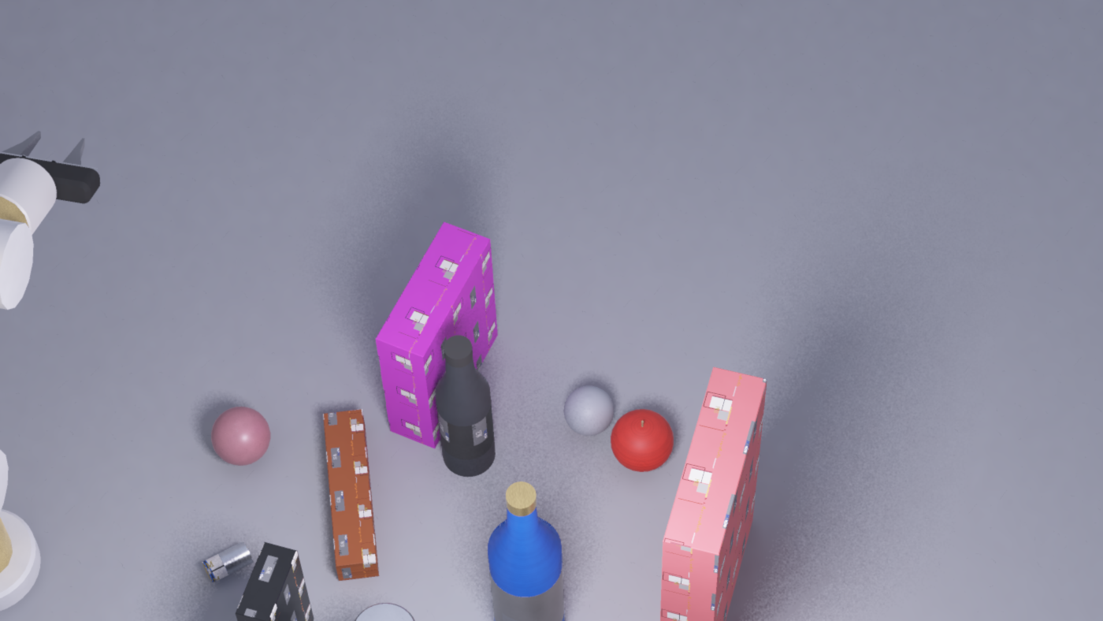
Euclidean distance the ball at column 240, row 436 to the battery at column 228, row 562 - 0.14 m.
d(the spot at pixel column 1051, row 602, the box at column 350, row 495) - 0.78 m.
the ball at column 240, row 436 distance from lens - 2.70 m.
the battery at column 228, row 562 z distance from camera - 2.66 m.
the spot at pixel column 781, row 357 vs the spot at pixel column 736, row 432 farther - The spot at pixel column 781, row 357.
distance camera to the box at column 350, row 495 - 2.69 m.
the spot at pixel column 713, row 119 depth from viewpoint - 3.00 m.
